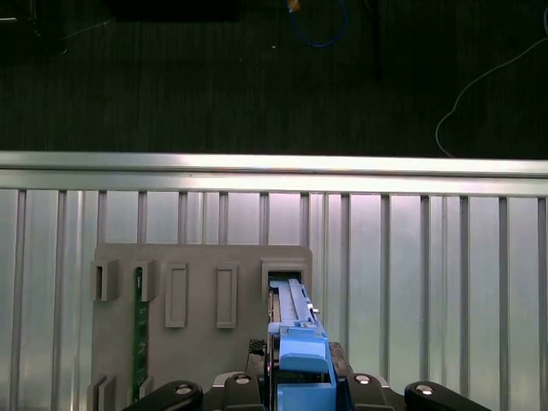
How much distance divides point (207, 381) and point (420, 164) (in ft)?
0.958

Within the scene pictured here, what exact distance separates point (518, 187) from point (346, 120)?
2.808ft

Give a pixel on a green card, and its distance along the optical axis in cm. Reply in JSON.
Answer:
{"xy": [138, 343], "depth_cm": 29.8}

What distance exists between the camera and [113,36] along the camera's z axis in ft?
3.680

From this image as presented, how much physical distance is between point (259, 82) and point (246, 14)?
0.239 metres

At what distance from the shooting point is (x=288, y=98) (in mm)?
1137

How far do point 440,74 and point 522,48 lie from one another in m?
0.316

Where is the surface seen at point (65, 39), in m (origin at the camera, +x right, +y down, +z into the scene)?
(-0.700, -0.571, 1.123)

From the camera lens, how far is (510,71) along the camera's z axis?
1.180m

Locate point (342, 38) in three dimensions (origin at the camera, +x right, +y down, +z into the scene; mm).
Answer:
(235, -586, 1152)

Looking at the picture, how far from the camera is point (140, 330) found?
302mm

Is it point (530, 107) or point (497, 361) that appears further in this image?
point (530, 107)

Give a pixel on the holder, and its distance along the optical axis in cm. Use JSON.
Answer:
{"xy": [198, 258], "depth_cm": 31.6}

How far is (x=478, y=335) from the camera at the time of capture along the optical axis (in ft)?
1.086

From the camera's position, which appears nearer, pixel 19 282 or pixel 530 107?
pixel 19 282

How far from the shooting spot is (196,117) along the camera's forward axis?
1124 mm

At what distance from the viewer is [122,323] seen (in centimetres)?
31.7

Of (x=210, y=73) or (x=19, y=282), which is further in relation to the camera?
(x=210, y=73)

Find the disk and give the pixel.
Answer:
(293,312)

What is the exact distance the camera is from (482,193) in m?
0.336
